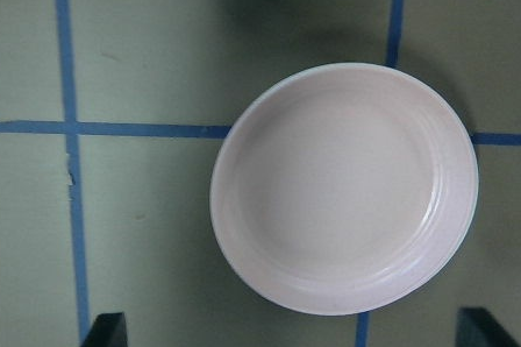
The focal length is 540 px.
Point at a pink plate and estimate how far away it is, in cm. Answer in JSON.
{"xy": [344, 191], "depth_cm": 45.8}
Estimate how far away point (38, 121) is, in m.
0.439
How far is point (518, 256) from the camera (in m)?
0.485
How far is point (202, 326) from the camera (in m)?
0.494
